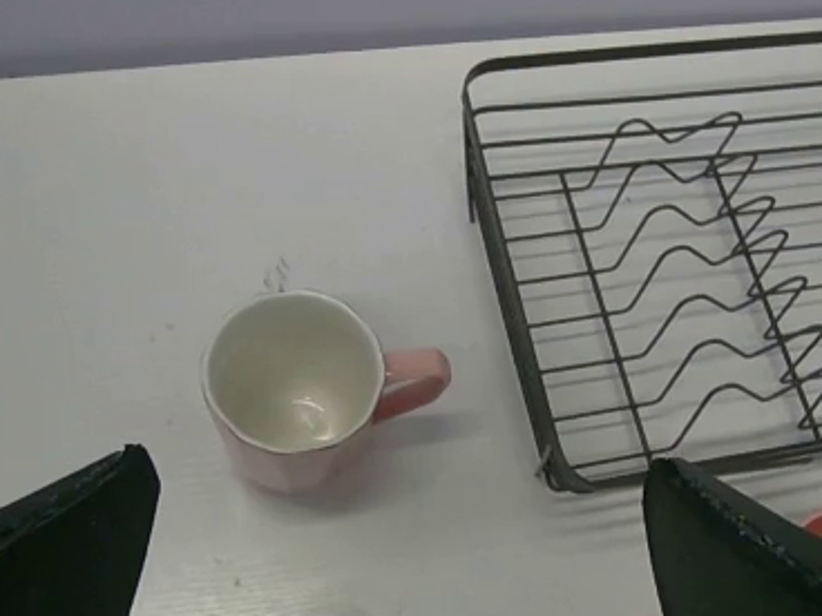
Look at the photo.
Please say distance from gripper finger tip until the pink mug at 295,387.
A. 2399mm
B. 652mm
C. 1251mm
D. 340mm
D.

